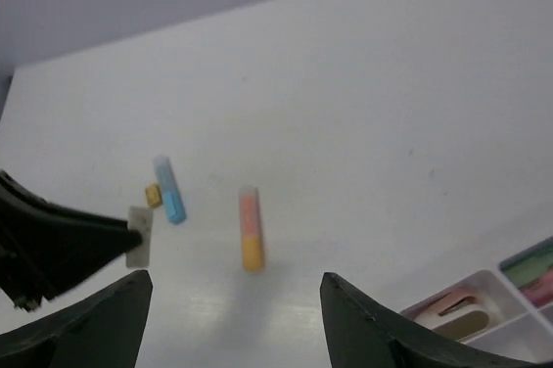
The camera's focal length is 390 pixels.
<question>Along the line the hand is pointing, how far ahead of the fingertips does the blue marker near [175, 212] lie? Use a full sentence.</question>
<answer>Along where the gripper points, the separation between its tips and the blue marker near [175, 212] is 0.292 meters.</answer>
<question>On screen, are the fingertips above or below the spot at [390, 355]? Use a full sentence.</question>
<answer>In the image, the fingertips are above the spot at [390, 355].</answer>
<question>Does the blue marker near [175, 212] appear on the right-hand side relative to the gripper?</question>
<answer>no</answer>
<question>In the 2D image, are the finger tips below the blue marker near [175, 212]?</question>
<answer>Yes.</answer>
